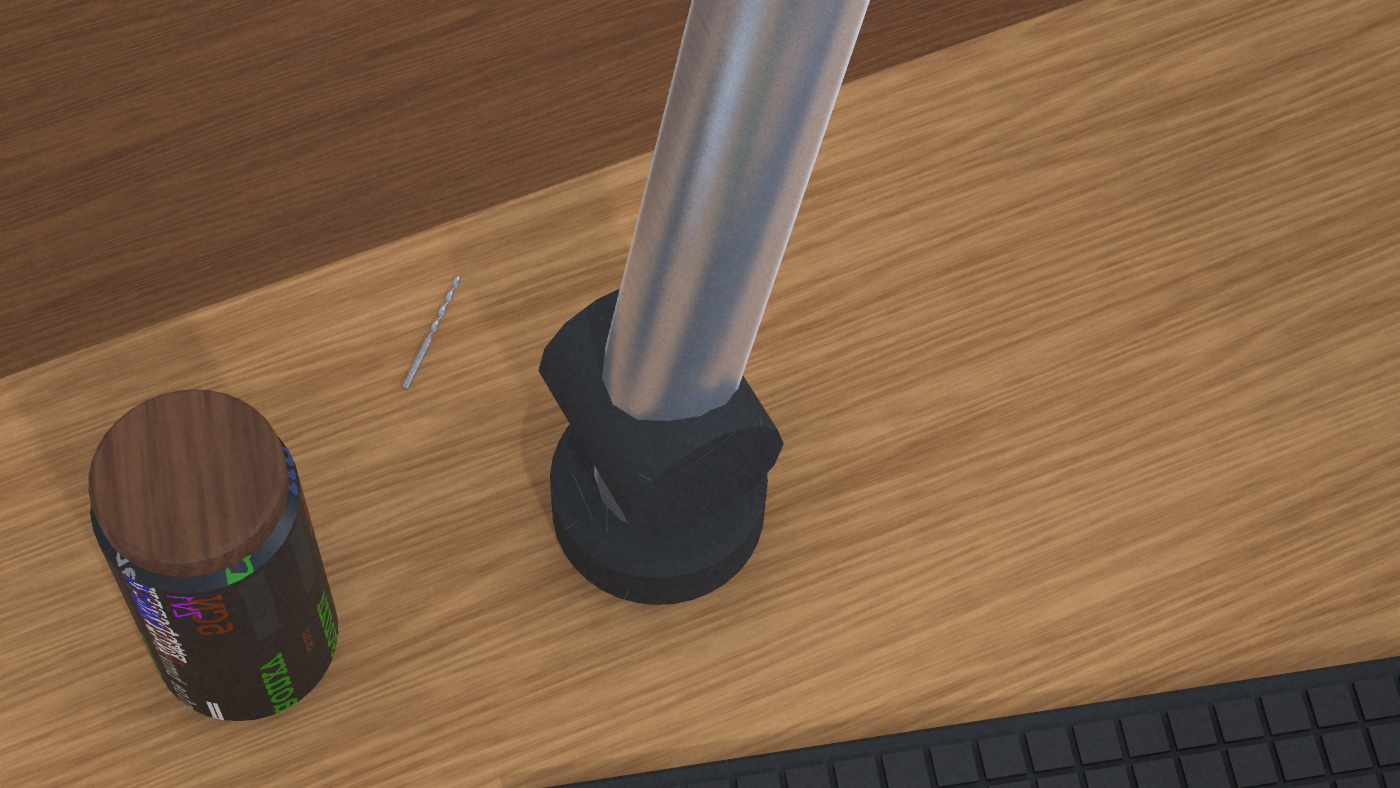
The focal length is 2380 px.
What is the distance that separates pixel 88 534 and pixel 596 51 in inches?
52.32

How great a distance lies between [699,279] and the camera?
2.613 ft

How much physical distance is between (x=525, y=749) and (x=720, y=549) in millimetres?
110

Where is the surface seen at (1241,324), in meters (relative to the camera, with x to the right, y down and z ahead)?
(0.235, -0.030, 1.036)

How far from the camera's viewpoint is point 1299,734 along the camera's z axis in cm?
93.1

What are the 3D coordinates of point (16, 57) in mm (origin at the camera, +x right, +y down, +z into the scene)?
(-637, -314, 2222)

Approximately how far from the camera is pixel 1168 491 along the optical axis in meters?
0.997

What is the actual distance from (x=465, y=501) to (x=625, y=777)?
0.142m

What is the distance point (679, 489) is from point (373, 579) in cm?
15.6

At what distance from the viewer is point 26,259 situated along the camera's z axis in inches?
83.35

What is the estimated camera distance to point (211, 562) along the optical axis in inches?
32.03

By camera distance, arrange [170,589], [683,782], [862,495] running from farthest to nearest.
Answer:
[862,495], [683,782], [170,589]

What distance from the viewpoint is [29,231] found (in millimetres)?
2131

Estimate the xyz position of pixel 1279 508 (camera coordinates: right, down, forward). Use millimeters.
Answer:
(242, 48, 994)

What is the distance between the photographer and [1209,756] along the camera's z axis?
3.028 ft

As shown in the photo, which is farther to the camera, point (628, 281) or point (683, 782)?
point (683, 782)

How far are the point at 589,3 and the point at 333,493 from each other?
4.414 feet

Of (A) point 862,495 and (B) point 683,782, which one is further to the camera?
(A) point 862,495

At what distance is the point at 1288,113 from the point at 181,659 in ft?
1.818

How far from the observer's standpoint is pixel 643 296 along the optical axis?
0.820 m

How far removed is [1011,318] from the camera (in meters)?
1.035

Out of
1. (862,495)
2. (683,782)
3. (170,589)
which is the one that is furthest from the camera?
(862,495)
